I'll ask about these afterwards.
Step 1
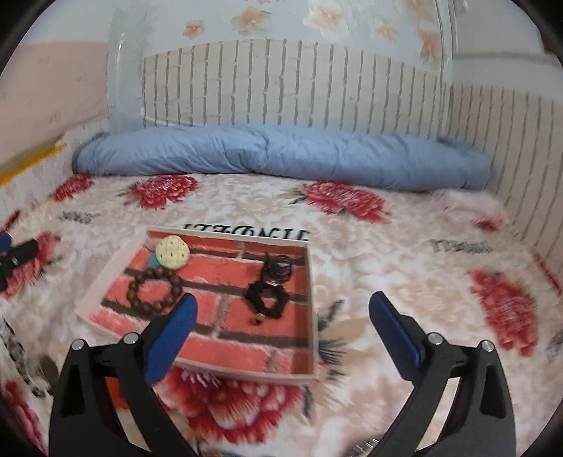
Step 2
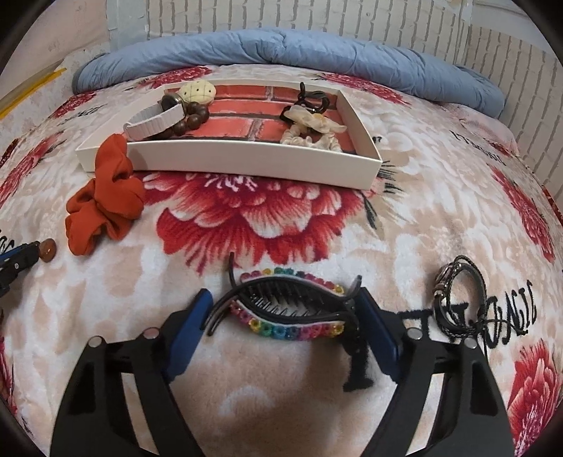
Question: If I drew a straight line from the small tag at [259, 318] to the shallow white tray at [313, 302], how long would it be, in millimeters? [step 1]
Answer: approximately 72 millimetres

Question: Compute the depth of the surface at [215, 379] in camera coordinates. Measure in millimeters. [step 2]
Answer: approximately 88 millimetres

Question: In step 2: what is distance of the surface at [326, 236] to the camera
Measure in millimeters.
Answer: approximately 154 millimetres

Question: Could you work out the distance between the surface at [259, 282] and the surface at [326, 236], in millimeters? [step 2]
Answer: approximately 66 millimetres

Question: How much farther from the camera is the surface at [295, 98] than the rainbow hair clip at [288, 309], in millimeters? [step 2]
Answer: approximately 208 millimetres

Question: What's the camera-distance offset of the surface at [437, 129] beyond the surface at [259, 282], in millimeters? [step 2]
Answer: approximately 241 millimetres

